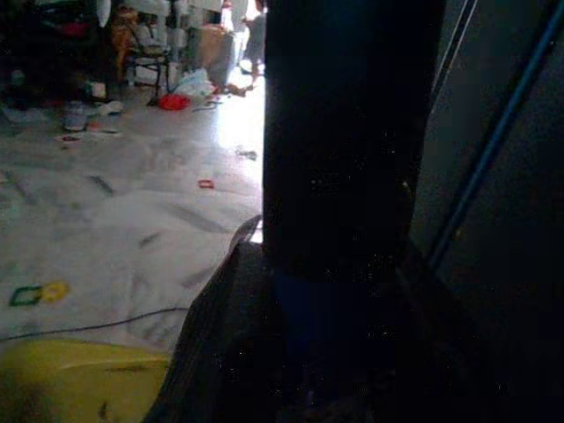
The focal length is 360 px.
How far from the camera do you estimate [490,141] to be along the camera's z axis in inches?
12.57

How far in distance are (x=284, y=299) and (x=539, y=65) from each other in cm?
31.7

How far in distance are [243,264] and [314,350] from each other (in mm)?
21

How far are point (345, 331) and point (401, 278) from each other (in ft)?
0.045

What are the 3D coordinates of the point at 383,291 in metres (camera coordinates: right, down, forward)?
(0.018, 0.014, 0.064)

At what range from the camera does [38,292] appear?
3.559 ft

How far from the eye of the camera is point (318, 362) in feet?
0.219

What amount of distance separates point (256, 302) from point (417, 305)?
2.8cm

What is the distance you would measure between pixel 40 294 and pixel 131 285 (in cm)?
25.2

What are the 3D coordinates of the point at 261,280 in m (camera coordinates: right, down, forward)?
(-0.004, 0.013, 0.067)

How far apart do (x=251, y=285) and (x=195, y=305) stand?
13 mm

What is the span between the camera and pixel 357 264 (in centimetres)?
6.2

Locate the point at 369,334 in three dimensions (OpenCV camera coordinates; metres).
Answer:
(0.016, 0.022, 0.066)

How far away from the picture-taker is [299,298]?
6.4 cm

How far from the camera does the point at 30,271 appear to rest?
1.147 m

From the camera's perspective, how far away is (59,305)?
105.6 cm

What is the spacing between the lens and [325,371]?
67 mm

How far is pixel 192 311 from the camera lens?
0.227 ft
